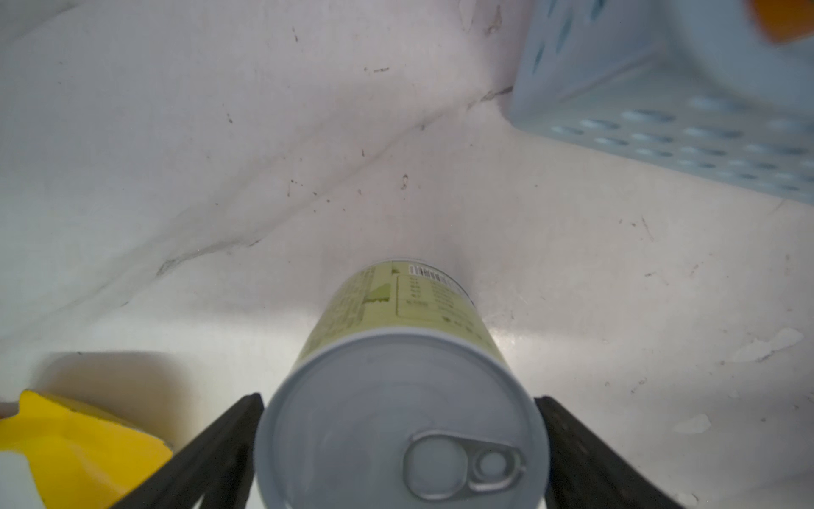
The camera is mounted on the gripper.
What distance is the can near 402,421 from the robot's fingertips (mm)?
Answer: about 27 mm
